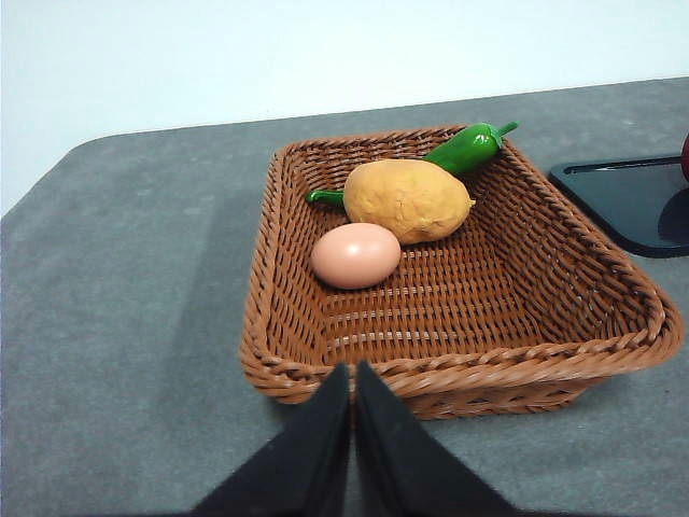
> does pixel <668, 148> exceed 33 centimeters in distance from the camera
yep
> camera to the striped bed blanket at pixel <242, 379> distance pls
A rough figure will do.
I can't find the striped bed blanket in this picture.
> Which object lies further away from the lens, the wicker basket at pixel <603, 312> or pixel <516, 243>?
Pixel <516, 243>, it's more distant.
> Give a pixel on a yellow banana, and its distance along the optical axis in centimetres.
I can't find the yellow banana in this picture.
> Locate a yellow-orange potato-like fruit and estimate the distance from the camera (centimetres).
<409, 198>, 34 centimeters
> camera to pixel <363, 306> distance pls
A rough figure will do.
32 centimeters, roughly.
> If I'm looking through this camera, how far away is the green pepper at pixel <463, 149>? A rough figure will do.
About 39 centimeters.
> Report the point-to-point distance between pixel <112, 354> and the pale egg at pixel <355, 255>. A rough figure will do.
I get 16 centimeters.
